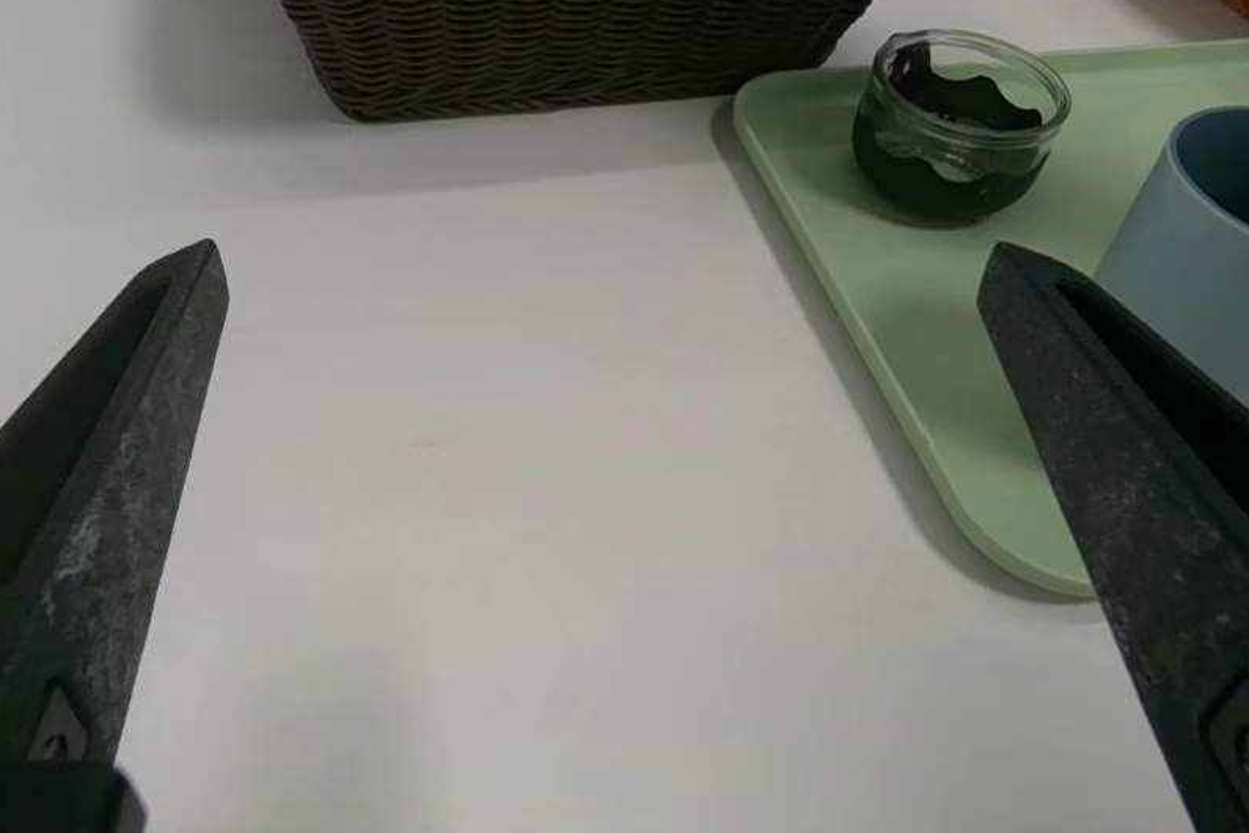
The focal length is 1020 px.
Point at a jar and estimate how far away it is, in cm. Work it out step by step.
Pixel: (979, 142)
Opposite edges: (865, 88), (1041, 163)
Span in pixels = √((1041 − 865)² + (163 − 88)²) = 191 px
Physical span ≈ 7.0 cm
Depth = focal length × physical span / span in pixels = 1020 × 7.0 / 191 = 37.4 cm
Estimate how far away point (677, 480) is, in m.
0.316
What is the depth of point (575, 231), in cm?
39.6
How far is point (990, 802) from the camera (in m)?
0.250
